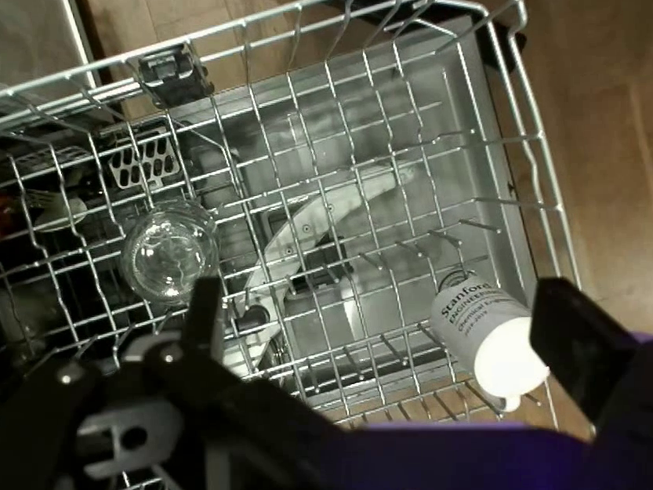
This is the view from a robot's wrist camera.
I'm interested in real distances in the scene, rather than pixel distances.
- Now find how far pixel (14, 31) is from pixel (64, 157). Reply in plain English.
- Around 0.173 m.
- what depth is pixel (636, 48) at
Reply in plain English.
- The depth is 1.267 m.
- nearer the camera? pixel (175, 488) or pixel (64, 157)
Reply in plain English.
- pixel (175, 488)
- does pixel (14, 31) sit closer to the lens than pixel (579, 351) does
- No
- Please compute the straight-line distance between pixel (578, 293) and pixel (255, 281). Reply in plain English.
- Roughly 0.499 m.
